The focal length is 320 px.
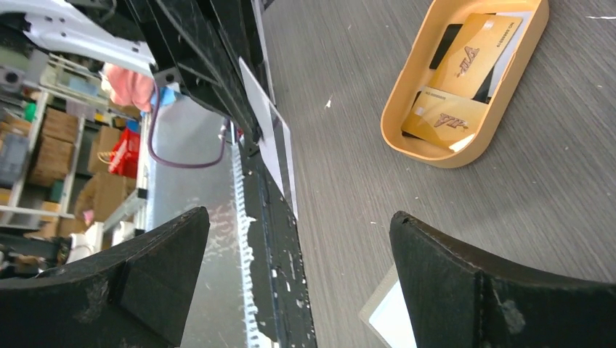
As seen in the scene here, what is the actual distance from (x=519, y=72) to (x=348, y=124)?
7.78 inches

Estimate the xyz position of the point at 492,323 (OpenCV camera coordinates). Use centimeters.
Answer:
(4.2, 3.3, 6.9)

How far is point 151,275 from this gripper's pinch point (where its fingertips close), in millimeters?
71

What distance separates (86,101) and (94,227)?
311.5cm

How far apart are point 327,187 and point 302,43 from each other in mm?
271

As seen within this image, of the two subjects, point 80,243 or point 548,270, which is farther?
point 80,243

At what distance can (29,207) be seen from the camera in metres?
3.093

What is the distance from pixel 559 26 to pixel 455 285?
0.316m

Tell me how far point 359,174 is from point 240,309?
0.276 meters

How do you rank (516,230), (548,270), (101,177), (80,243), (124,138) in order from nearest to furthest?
1. (548,270)
2. (516,230)
3. (80,243)
4. (101,177)
5. (124,138)

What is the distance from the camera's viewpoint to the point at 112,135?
3.348 m

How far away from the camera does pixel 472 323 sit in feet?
0.253

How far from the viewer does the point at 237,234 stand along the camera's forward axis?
0.524 m

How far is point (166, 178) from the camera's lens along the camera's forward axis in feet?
2.554

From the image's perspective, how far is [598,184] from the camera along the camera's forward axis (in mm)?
236

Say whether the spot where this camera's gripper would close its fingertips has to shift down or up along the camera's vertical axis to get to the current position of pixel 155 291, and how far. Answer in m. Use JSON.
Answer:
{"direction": "down", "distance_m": 0.017}

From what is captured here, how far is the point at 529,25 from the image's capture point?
0.259 metres

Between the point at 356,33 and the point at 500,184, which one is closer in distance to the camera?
the point at 500,184

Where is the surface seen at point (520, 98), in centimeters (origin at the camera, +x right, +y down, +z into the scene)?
(19.9, -7.3, 28.6)

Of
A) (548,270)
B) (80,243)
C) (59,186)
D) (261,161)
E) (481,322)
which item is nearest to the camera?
(481,322)

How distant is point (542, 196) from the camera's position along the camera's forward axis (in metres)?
0.257

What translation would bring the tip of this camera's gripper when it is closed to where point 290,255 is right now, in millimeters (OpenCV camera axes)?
(-16, 89, 286)

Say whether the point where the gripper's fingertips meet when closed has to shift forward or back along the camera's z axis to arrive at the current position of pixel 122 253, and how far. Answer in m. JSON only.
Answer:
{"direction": "back", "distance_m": 0.059}

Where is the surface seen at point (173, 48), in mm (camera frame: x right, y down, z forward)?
(-82, -81, 195)

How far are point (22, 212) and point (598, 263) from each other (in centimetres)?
395.1

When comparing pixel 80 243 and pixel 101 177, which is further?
pixel 101 177

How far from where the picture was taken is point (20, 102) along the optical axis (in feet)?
11.382
